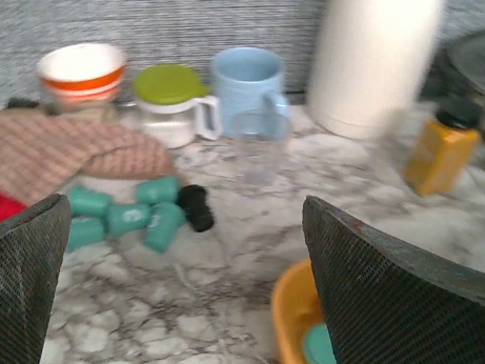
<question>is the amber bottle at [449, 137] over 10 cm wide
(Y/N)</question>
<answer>N</answer>
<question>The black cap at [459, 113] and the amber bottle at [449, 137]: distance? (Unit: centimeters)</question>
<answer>about 2.5 cm</answer>
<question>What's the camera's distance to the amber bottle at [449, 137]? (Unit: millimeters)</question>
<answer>about 410 mm</answer>
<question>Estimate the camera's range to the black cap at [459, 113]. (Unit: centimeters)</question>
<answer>about 40.3 cm</answer>
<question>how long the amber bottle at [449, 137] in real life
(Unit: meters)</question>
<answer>about 0.111 m</answer>
